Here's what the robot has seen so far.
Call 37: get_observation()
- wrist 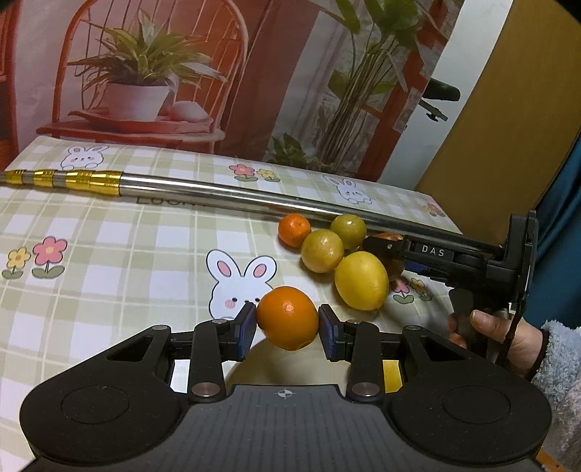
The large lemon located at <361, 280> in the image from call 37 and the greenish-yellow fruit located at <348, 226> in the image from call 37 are 8.4 cm apart.
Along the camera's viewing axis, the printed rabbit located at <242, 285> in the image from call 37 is 25.3 cm out.
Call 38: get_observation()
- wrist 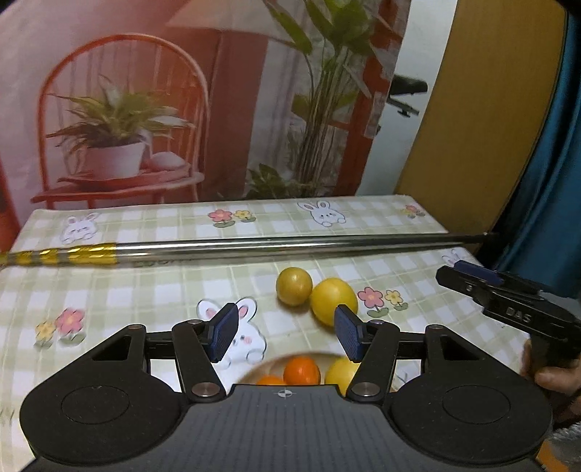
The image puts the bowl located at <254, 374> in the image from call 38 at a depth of 23.4 cm.
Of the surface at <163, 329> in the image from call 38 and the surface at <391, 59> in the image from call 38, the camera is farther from the surface at <391, 59> in the image from call 38.
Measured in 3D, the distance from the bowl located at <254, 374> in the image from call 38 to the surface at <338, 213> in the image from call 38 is 38.1 cm.
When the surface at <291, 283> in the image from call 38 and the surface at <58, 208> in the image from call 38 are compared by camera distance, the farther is the surface at <58, 208> in the image from call 38.
